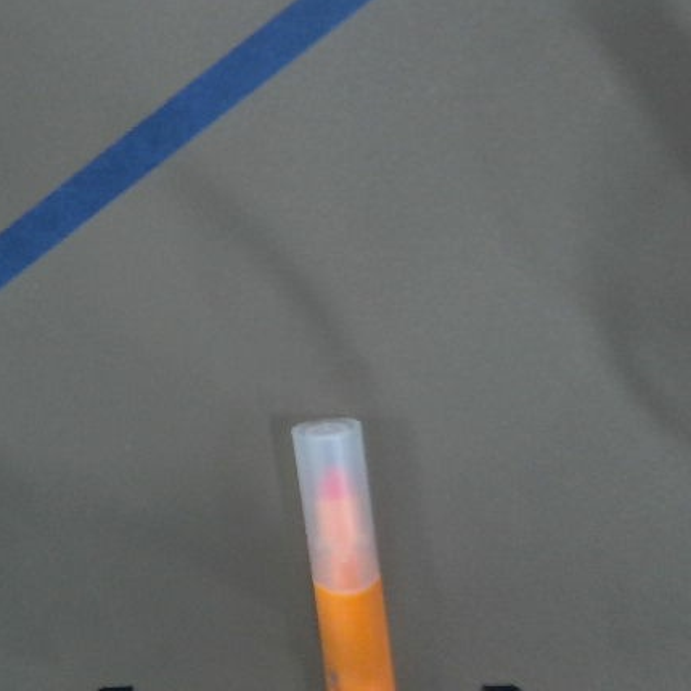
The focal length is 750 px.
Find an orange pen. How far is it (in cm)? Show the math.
Pixel: (327, 445)
Edges: (311, 561), (374, 552)
Span in pixels = √((374 - 311)² + (561 - 552)²) = 64 px
Physical span ≈ 1.5 cm
Distance = focal length · physical span / span in pixels = 750 · 1.5 / 64 = 17.6 cm
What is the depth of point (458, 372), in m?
0.174
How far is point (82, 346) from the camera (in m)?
0.178
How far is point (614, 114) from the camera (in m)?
0.166
